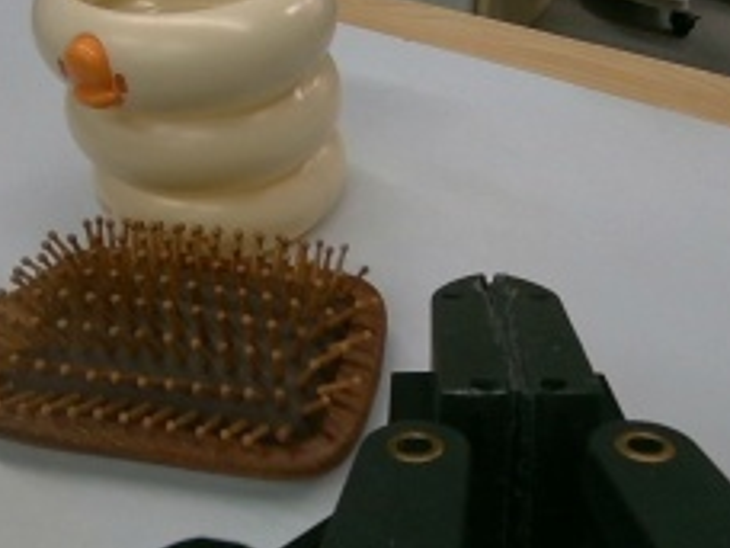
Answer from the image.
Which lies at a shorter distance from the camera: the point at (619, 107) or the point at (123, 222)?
The point at (123, 222).
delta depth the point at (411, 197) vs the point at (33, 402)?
92 mm.
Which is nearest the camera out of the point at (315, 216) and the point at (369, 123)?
The point at (315, 216).
